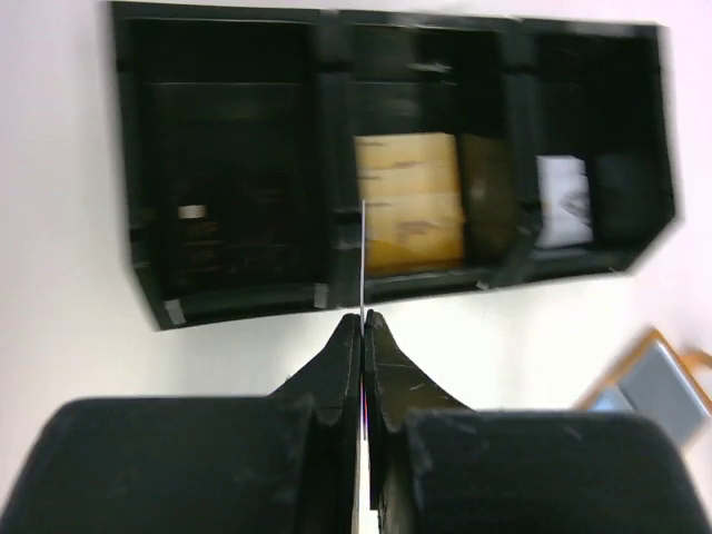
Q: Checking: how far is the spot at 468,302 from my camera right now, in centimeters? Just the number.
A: 35.2
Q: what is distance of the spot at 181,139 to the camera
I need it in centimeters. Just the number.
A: 30.1
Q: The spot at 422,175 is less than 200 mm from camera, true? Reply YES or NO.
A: NO
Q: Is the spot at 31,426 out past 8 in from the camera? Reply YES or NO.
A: YES
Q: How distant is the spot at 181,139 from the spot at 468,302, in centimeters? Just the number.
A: 24.8
